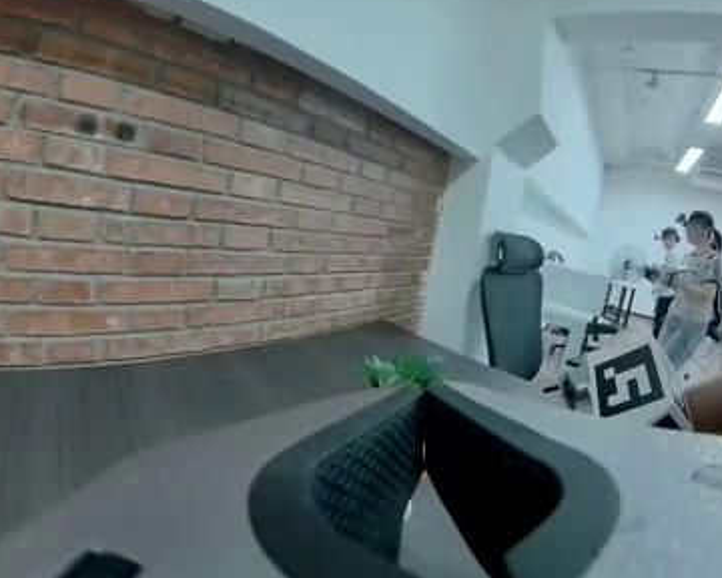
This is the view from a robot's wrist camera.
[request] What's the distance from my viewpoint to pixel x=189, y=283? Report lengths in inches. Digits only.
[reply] 24.8
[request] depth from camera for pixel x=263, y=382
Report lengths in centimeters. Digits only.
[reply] 64.4
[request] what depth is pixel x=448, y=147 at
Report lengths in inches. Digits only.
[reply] 37.7
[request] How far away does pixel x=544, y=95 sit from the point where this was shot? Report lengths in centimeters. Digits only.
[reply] 83.9
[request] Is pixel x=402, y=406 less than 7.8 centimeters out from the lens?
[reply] No.
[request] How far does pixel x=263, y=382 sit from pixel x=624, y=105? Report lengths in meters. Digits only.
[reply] 4.267
